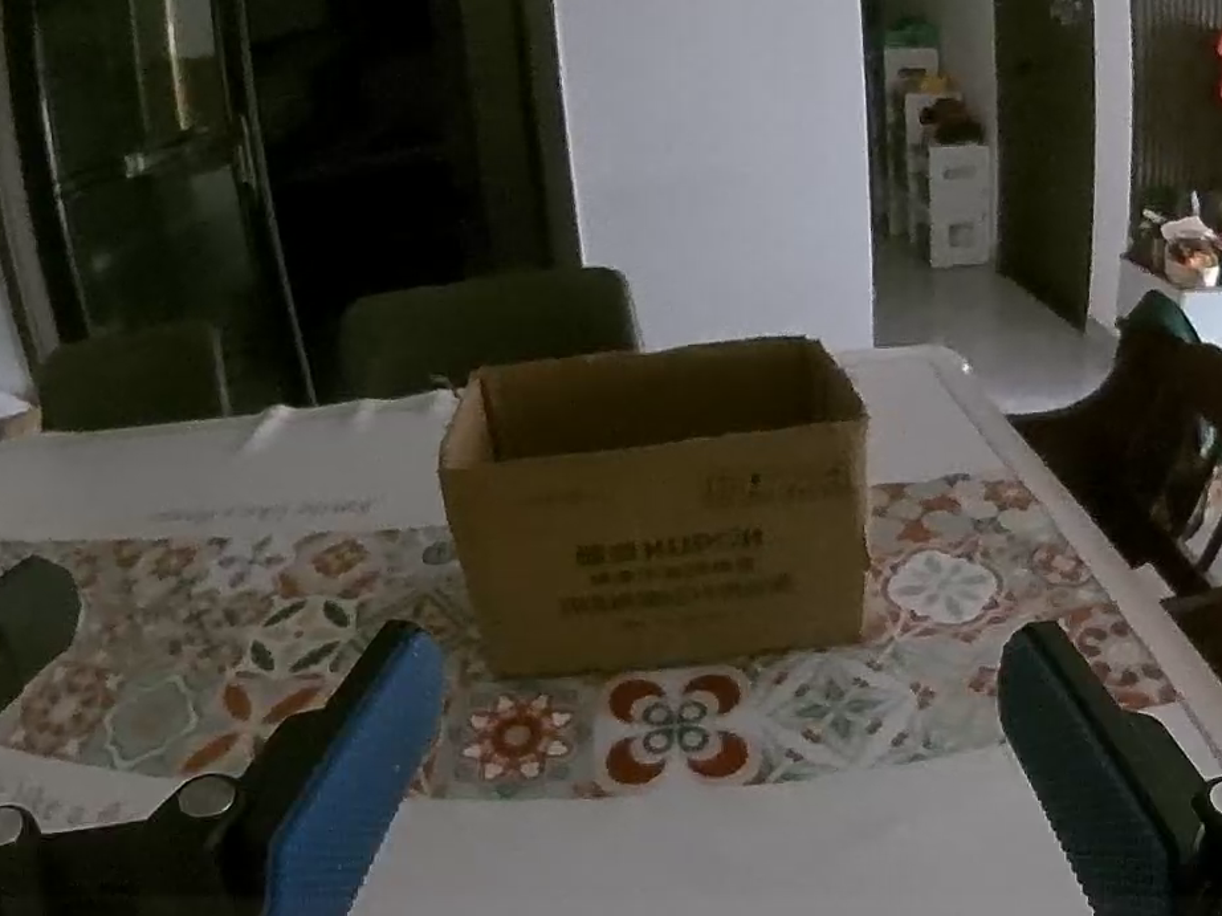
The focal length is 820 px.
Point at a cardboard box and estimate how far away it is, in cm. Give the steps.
Location: (639, 512)
Opposite edges: (452, 530), (865, 483)
Span in pixels = sqrt((865 - 452)**2 + (530 - 483)**2) = 416 px
Real span ~ 22.6 cm
Distance = focal length * real span / span in pixels = 820 * 22.6 / 416 = 44.5 cm
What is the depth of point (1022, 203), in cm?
334.8
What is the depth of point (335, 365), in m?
1.831
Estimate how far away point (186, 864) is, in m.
0.060
